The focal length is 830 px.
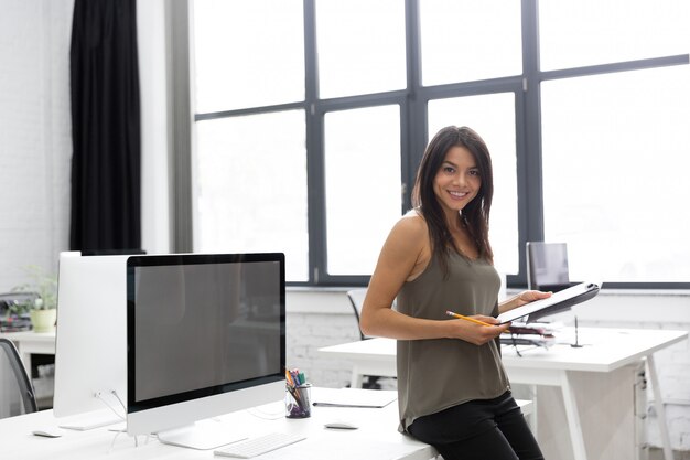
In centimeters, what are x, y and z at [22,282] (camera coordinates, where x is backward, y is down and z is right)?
(-572, 36, -222)

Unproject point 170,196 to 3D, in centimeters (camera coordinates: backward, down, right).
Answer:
(-595, -24, -125)

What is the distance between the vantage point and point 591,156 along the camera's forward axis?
15.3 ft

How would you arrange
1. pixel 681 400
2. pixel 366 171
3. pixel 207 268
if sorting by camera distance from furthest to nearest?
pixel 366 171
pixel 681 400
pixel 207 268

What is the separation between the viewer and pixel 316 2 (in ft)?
18.1

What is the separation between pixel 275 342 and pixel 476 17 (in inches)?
130

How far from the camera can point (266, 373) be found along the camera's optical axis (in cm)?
220

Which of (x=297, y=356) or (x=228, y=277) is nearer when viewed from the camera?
(x=228, y=277)

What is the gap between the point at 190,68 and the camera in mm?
5945

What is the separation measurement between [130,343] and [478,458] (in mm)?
816

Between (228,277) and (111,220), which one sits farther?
(111,220)

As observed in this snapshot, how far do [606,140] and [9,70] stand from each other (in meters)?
3.96

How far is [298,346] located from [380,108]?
5.35ft

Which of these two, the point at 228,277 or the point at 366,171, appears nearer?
the point at 228,277

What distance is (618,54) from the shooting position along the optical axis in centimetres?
456

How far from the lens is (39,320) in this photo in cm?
461

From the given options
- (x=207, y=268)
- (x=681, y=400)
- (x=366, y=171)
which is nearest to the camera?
(x=207, y=268)

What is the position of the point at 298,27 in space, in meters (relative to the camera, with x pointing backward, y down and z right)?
(-5.59, -1.36, -0.32)

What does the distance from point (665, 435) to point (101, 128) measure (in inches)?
164

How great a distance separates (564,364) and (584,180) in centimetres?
199

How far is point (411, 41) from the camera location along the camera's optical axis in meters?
5.16

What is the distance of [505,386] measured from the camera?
6.57ft

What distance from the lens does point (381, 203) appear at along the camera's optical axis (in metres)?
5.32
